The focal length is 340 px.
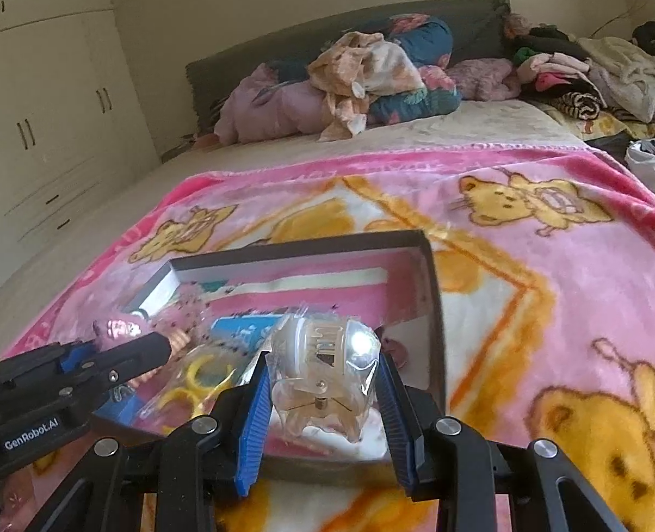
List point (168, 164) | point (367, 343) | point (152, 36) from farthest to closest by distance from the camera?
1. point (152, 36)
2. point (168, 164)
3. point (367, 343)

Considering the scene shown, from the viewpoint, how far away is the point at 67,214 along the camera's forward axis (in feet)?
6.150

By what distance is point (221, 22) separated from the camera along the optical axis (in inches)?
74.07

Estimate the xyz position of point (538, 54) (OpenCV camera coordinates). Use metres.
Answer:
(0.936, -0.955, 1.043)

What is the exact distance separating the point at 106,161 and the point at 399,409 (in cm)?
289.8

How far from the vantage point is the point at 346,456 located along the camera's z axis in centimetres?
14.8

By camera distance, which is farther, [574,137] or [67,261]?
[67,261]

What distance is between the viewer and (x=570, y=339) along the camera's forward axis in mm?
194

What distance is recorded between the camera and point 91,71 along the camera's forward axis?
6.142 feet

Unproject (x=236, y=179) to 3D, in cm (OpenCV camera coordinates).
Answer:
(-21.8, -20.9, 76.6)

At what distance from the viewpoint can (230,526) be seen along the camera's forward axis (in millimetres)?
145

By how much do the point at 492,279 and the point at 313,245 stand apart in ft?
0.592

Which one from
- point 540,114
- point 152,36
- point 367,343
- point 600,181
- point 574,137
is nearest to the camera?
point 367,343

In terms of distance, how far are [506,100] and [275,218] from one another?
1277 mm

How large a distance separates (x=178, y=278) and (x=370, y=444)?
329 millimetres

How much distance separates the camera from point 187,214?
0.649m

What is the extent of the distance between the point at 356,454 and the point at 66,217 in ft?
8.558

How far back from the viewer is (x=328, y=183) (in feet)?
1.882

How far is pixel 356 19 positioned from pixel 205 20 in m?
1.172

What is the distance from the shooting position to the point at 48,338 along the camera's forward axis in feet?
1.238

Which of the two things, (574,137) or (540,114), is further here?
(540,114)

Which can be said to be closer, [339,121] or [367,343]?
[367,343]

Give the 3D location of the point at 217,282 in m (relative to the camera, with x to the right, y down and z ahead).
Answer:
(-0.131, 0.018, 0.382)
